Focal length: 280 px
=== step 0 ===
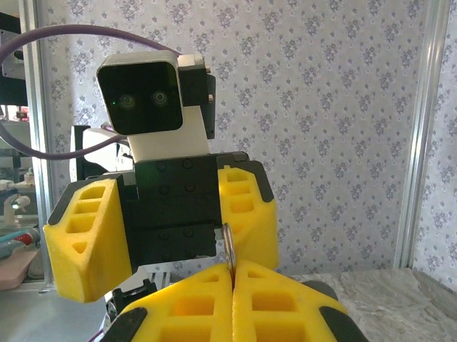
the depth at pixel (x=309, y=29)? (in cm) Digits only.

73.5

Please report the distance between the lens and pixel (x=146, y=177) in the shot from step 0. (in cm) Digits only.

16.9

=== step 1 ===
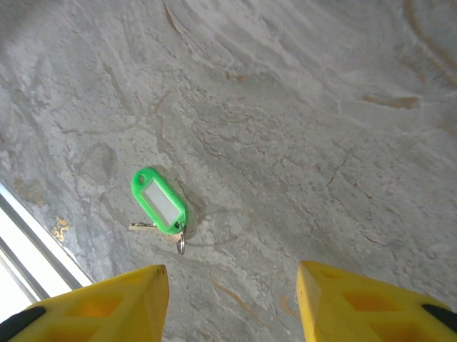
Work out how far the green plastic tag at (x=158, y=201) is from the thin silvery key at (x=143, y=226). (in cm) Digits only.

2.2

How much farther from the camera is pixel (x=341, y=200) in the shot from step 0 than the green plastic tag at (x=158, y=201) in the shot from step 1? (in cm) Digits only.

65.3

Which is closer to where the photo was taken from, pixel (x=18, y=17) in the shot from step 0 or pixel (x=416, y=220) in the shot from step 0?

pixel (x=18, y=17) in the shot from step 0

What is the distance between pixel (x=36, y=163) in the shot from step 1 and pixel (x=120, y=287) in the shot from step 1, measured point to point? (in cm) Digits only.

19.4

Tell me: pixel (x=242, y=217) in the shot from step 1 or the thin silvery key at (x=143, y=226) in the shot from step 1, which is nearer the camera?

pixel (x=242, y=217) in the shot from step 1

